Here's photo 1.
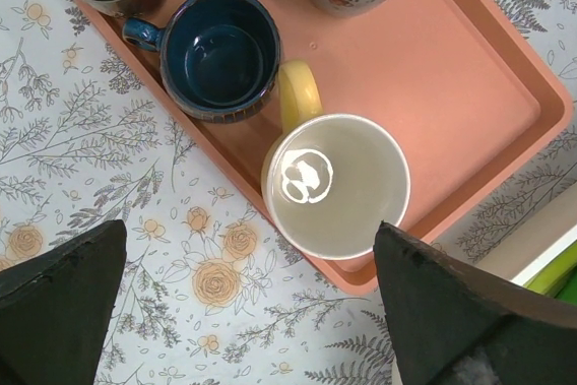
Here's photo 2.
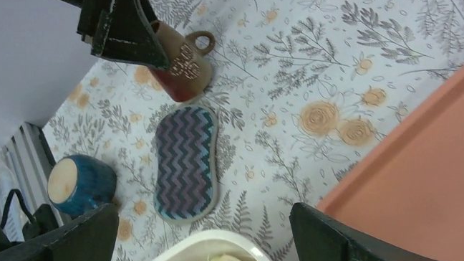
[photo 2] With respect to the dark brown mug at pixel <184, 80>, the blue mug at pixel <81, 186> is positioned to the left in the frame.
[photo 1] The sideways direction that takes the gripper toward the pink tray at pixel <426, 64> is right.
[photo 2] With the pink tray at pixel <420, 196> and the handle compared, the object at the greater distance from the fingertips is the handle.
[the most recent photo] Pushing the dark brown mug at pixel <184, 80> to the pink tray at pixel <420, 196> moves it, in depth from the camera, closer
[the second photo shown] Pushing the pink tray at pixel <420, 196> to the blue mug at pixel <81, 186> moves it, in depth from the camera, farther
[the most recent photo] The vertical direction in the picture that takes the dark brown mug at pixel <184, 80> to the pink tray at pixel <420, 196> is down.
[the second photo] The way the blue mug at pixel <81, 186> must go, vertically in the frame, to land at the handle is up.
